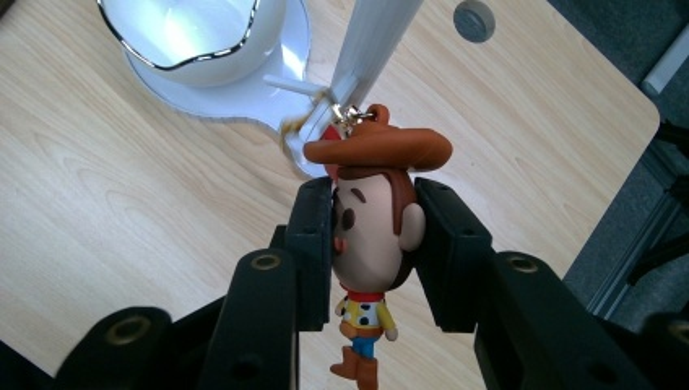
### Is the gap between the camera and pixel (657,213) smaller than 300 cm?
Yes

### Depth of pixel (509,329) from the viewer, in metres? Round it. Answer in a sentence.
From the lens, pixel (509,329) is about 0.06 m away.

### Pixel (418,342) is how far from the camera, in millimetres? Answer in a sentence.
From the lens, pixel (418,342) is about 344 mm away.

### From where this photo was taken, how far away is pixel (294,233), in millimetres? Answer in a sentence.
Pixel (294,233) has a depth from the camera of 77 mm.

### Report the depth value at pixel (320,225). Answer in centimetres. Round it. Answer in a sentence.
Measured from the camera, pixel (320,225) is 8 cm away.

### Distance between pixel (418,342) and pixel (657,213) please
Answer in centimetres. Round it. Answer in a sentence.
The direct distance between pixel (418,342) and pixel (657,213) works out to 125 cm.

